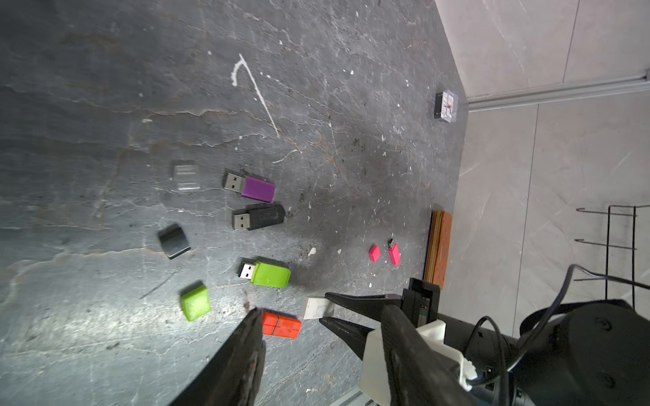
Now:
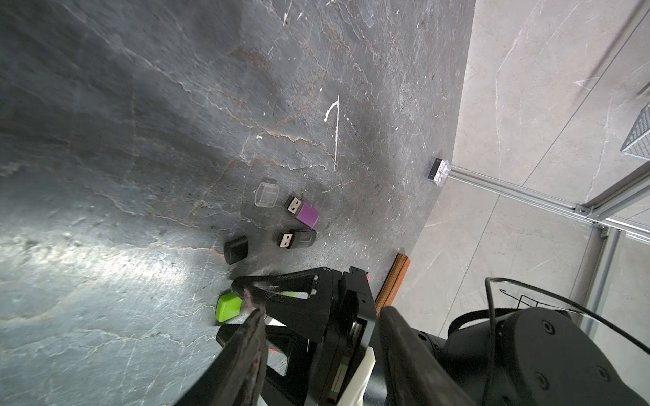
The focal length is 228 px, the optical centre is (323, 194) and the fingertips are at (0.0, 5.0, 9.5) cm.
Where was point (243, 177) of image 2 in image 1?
[148, 166]
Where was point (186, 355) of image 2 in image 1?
[167, 362]
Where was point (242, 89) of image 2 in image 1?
[95, 75]
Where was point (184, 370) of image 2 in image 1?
[173, 378]
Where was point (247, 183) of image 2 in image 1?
[157, 171]
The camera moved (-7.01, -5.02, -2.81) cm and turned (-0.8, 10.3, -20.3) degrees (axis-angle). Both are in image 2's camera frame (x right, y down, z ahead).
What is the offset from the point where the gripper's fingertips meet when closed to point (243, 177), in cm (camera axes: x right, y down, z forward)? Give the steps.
Same point in image 1: (148, 166)
Lens distortion: small
With the camera's turn undone = (148, 166) rotated by (0.8, -10.3, 20.3) degrees = (98, 80)
Shift in x = 98 - 243 = -145 px
Pixels from centre = 98 - 323 = -225 px
Depth = (focal length * move right - pixels from centre * move ahead) / shift = (228 * (-7.01) - (-225) * (-2.81)) / (-145) = (-1598.28 - 632.25) / (-145) = -2230.53 / (-145) = 15.4 cm
Right of the camera = (x - centre x) * depth / focal length = (243 - 323) * 15.4 / 228 = -5.4 cm
Down from the camera = (y - centre y) * depth / focal length = (177 - 194) * 15.4 / 228 = -1.1 cm
Offset = (right, down, depth) - fingertips = (-5.4, -1.1, 15.4) - (0.0, 5.0, 9.5) = (-5.4, -6.1, 5.9) cm
If I closed now, would that point be between the fingertips? no
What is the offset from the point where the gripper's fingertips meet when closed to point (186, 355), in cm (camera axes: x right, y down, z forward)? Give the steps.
Same point in image 1: (167, 362)
Lens distortion: small
With the camera's turn undone = (167, 362) rotated by (0.8, -10.3, 20.3) degrees = (39, 304)
Shift in x = 39 - 186 = -147 px
Pixels from centre = 39 - 323 = -284 px
Depth = (focal length * move right - pixels from centre * move ahead) / shift = (228 * (-7.01) - (-284) * (-2.81)) / (-147) = (-1598.28 - 798.04) / (-147) = -2396.32 / (-147) = 16.3 cm
Right of the camera: about -9.9 cm
Down from the camera: about 10.8 cm
Offset = (right, down, depth) - fingertips = (-9.9, 10.8, 16.3) - (0.0, 5.0, 9.5) = (-9.9, 5.8, 6.8) cm
If I closed now, would that point be between the fingertips? no
